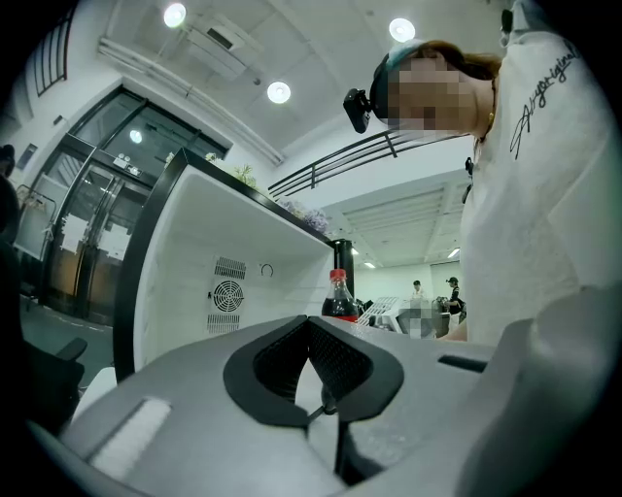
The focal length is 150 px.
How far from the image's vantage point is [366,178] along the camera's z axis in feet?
6.734

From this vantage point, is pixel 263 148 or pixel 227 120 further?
pixel 263 148

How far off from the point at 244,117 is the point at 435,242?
20.290 ft

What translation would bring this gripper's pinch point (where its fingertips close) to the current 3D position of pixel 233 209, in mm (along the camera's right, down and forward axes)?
(-133, -115, 112)

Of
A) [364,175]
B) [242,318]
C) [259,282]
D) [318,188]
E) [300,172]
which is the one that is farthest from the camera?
[300,172]

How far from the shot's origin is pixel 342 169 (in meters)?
2.480

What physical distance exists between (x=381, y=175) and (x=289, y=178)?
2.156 metres

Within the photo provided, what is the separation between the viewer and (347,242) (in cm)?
41.6

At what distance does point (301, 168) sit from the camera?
10.636 ft

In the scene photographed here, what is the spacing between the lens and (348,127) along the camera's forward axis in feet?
9.594

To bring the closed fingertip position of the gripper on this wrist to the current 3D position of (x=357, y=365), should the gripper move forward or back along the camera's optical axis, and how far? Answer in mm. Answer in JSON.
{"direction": "back", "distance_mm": 50}

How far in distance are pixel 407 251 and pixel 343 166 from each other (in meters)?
3.470

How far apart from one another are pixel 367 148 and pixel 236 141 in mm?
3339

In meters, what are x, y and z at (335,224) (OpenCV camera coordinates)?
(0.542, -0.457, 3.033)

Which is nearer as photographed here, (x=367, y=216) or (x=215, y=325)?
(x=215, y=325)

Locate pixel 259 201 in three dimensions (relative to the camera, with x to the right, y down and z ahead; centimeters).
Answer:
(-8.4, -7.6, 23.3)

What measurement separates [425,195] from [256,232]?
2.832 metres

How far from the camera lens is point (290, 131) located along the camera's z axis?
3477 millimetres

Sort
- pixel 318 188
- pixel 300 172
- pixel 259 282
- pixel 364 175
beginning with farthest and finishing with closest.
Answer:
pixel 300 172 → pixel 318 188 → pixel 364 175 → pixel 259 282

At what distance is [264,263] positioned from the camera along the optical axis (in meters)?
0.467

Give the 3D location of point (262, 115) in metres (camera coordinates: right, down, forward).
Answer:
(-1.238, -3.470, 2.994)

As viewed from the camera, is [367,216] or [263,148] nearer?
[367,216]

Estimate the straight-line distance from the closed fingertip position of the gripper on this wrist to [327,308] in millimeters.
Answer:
138

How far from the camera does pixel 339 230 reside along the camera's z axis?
3274 mm

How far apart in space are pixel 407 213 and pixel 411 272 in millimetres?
3702

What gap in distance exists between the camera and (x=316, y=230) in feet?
1.199

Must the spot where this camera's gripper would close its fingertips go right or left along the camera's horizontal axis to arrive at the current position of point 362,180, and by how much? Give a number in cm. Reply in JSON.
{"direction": "right", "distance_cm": 81.3}
